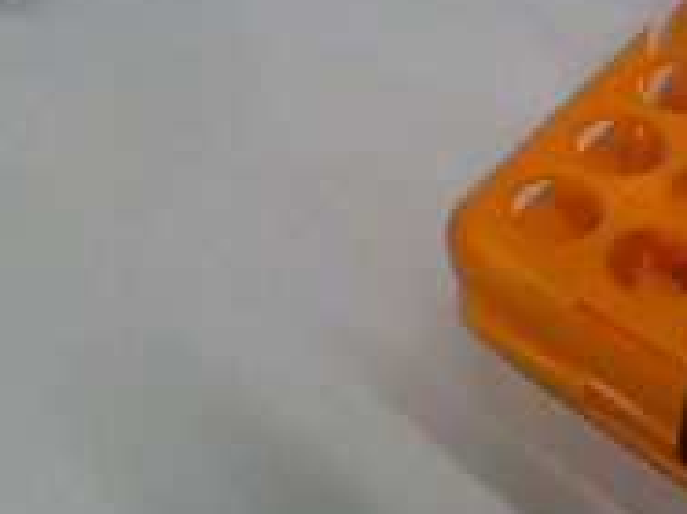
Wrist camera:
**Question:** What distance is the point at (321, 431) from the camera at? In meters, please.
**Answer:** 0.203

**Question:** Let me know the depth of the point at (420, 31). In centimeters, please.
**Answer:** 28.7

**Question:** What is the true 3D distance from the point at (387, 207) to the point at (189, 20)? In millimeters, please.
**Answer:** 130

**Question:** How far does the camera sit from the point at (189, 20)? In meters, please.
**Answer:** 0.313

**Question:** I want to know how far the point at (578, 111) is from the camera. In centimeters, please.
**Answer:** 18.9

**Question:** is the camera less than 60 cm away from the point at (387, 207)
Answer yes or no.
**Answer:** Yes

